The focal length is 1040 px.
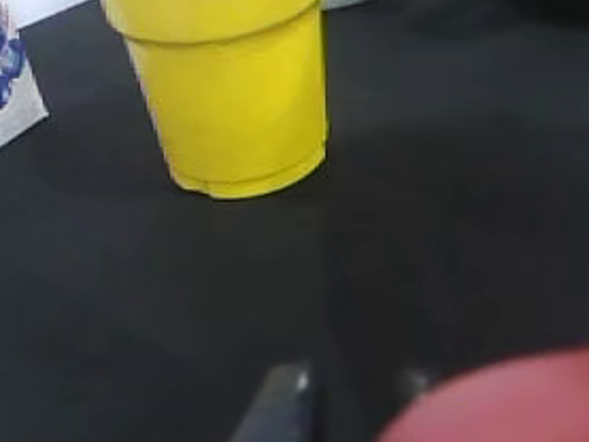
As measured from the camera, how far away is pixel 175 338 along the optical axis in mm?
244

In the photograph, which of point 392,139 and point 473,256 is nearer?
point 473,256

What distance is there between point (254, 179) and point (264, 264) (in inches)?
1.37

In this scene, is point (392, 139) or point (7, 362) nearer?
point (7, 362)

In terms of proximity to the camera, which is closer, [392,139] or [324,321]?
[324,321]

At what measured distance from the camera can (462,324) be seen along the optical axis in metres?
0.233

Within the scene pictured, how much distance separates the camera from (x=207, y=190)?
0.968ft

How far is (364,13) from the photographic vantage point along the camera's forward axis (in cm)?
39.1

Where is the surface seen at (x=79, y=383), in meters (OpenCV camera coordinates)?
(-0.047, 0.036, 0.236)

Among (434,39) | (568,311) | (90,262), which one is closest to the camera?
(568,311)

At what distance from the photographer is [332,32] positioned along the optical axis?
14.97 inches

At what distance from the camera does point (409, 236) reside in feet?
0.865

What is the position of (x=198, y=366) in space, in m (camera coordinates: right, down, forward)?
(-0.021, 0.032, 0.235)

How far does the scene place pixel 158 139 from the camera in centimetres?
32.6

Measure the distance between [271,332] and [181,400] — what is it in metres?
0.027

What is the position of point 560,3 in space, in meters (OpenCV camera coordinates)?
(0.093, -0.076, 0.358)

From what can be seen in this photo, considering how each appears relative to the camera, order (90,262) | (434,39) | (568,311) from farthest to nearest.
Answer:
(434,39)
(90,262)
(568,311)

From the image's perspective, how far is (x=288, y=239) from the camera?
0.891 ft

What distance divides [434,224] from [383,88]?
0.082 meters

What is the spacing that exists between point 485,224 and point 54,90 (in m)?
0.176

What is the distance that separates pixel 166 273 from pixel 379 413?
76 millimetres

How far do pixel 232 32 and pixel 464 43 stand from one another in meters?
0.120

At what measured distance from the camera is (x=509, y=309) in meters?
0.235
